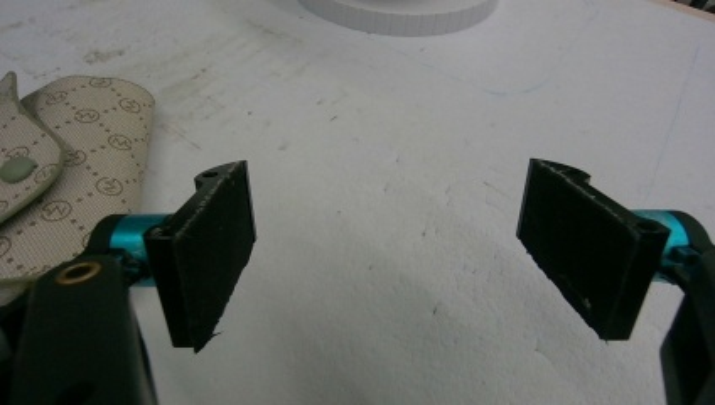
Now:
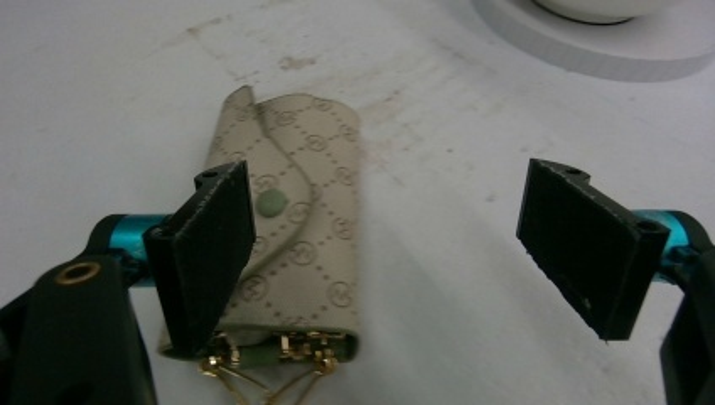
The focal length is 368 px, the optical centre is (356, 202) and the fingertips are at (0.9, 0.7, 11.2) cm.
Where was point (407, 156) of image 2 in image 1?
[207, 123]
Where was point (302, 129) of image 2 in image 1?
[73, 105]
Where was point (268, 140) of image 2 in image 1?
[24, 117]
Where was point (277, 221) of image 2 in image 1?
[23, 185]
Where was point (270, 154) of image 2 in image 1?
[25, 128]
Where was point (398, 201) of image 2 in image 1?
[194, 162]
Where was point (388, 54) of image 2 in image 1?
[199, 38]
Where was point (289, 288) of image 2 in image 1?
[34, 243]
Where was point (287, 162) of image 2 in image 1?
[41, 133]
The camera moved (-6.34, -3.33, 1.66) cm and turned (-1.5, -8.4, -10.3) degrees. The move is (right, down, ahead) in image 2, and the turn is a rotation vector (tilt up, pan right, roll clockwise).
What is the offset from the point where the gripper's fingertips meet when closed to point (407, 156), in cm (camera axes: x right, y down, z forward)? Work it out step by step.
In image 1: (207, 123)
Lens distortion: small
With the camera's turn undone = (207, 123) rotated by (1.5, 8.4, 10.3) degrees = (282, 97)
Parallax in x = 282 - 407 = -125 px
Pixels from centre = 282 - 356 = -74 px
Depth = (focal length * move right - pixels from centre * move ahead) / parallax = (368 * (-6.34) - (-74) * 1.66) / (-125) = (-2333.12 - (-122.84)) / (-125) = -2210.28 / (-125) = 17.7 cm
Right of the camera = (x - centre x) * depth / focal length = (407 - 356) * 17.7 / 368 = 2.5 cm
Down from the camera = (y - centre y) * depth / focal length = (156 - 202) * 17.7 / 368 = -2.2 cm
Offset = (right, down, depth) - fingertips = (2.5, -2.2, 17.7) - (0.9, 0.7, 11.2) = (1.6, -2.9, 6.5) cm
If I closed now, would that point be between the fingertips? no
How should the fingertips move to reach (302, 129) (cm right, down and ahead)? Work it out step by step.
In image 1: (73, 105)
Lens distortion: small
With the camera's turn undone = (73, 105) rotated by (1.5, 8.4, 10.3) degrees = (169, 63)
Parallax in x = 169 - 302 = -133 px
Pixels from centre = 169 - 356 = -187 px
Depth = (focal length * move right - pixels from centre * move ahead) / parallax = (368 * (-6.34) - (-187) * 1.66) / (-133) = (-2333.12 - (-310.42)) / (-133) = -2022.7 / (-133) = 15.2 cm
Right of the camera = (x - centre x) * depth / focal length = (302 - 356) * 15.2 / 368 = -2.2 cm
Down from the camera = (y - centre y) * depth / focal length = (129 - 202) * 15.2 / 368 = -3.0 cm
Offset = (right, down, depth) - fingertips = (-2.2, -3.0, 15.2) - (0.9, 0.7, 11.2) = (-3.1, -3.7, 4.0) cm
If I closed now, would that point be between the fingertips? no
